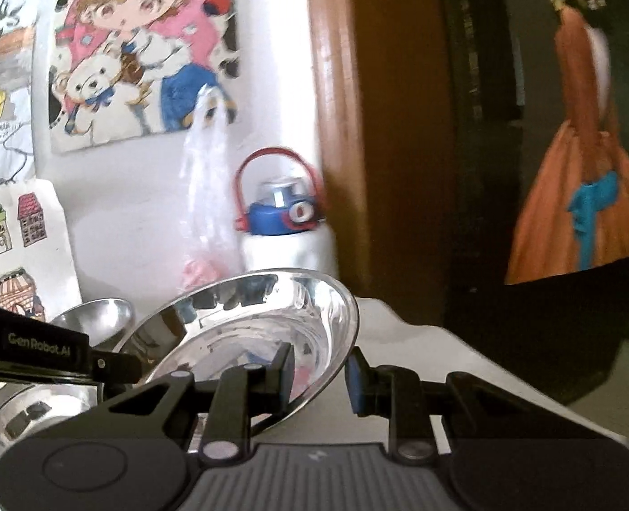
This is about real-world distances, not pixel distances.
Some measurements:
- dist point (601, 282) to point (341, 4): 0.919 m.
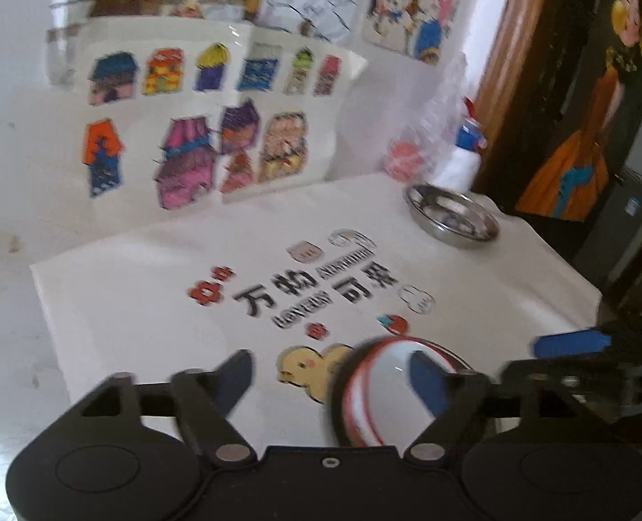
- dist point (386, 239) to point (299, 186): 0.161 m.
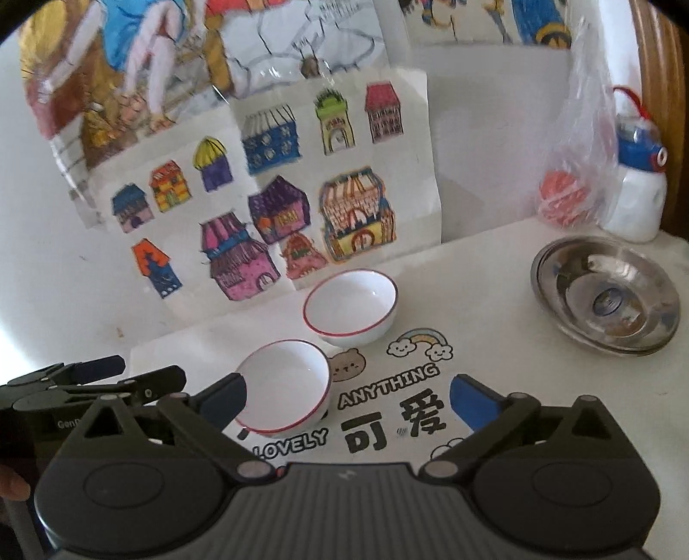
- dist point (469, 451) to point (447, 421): 0.176 m.
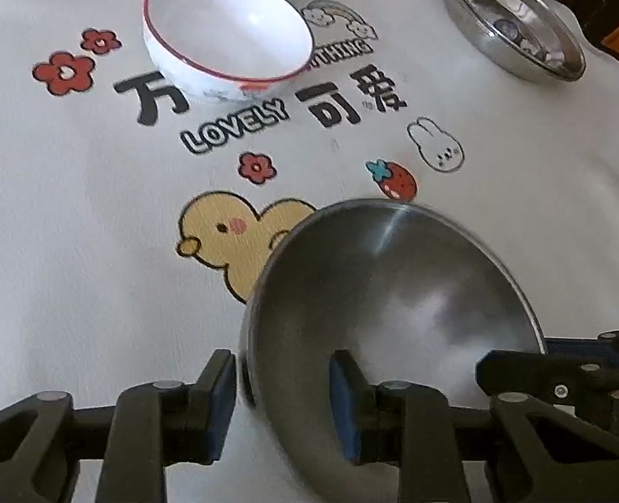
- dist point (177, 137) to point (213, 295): 0.081 m.
